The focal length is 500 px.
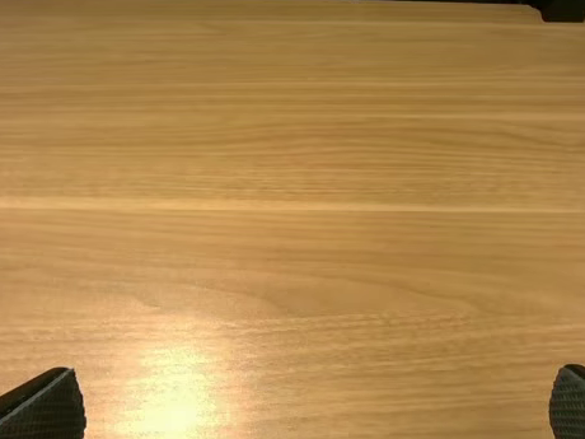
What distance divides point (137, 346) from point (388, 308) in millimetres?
125

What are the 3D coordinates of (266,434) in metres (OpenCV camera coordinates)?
(-0.011, 0.090, 0.207)

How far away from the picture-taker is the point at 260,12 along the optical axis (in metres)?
0.537

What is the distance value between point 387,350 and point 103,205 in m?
0.193

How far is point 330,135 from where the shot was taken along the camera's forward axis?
14.50 inches

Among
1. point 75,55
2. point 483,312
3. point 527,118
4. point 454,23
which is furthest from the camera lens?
point 454,23

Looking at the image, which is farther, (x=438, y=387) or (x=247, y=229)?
(x=247, y=229)

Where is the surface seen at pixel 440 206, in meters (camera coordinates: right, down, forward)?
(0.094, -0.008, 0.311)

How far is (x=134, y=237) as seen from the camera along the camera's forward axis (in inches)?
11.48

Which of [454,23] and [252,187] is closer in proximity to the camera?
[252,187]

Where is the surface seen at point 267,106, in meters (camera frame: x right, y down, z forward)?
(-0.019, -0.090, 0.398)

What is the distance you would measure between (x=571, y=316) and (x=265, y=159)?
0.691 ft

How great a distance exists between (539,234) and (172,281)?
21.6cm

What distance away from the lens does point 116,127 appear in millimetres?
375

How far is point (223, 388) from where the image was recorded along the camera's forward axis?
0.731 ft

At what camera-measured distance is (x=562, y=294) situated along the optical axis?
260mm

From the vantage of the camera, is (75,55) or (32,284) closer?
(32,284)

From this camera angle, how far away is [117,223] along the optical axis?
30.1cm

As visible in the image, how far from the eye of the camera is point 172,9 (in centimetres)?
54.0

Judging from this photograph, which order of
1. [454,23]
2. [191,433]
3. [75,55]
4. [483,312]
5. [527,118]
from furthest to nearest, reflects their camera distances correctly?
[454,23], [75,55], [527,118], [483,312], [191,433]

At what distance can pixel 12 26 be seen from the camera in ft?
1.658

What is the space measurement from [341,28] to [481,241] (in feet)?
1.013
